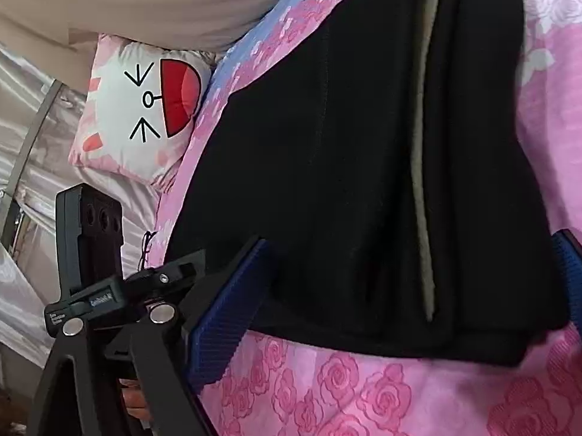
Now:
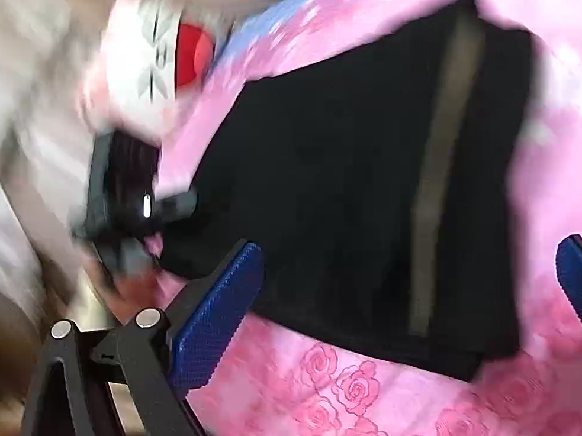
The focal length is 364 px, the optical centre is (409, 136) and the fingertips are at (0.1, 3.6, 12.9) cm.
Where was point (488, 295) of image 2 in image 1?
[523, 250]
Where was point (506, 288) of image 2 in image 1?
[540, 235]
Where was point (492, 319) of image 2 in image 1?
[531, 283]
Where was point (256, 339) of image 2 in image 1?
[271, 362]
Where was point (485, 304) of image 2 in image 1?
[522, 262]
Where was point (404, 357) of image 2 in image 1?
[432, 350]
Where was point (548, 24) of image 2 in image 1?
out of view
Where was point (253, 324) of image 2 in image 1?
[266, 346]
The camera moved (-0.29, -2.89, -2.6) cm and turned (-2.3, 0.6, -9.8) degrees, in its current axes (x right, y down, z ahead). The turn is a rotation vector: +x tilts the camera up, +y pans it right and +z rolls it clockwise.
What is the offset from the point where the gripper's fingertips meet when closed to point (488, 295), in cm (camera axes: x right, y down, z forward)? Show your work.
Same point in image 1: (523, 250)
Lens distortion: too large to triangulate
Estimated depth: about 14.6 cm
Right of the camera: about 3.5 cm
Down from the camera: about 7.0 cm
Offset = (right, down, depth) - fingertips = (3.5, 7.0, 14.6) - (0.1, 3.6, 12.9) = (3.4, 3.4, 1.7) cm
Between the fingers? no
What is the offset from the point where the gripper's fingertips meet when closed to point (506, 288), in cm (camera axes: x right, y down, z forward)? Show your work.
Same point in image 1: (540, 235)
Lens distortion: too large to triangulate
Estimated depth: about 14.6 cm
Right of the camera: about 4.3 cm
Down from the camera: about 6.7 cm
Offset = (right, down, depth) - fingertips = (4.3, 6.7, 14.6) - (0.1, 3.6, 12.9) = (4.2, 3.1, 1.7) cm
Between the fingers? no
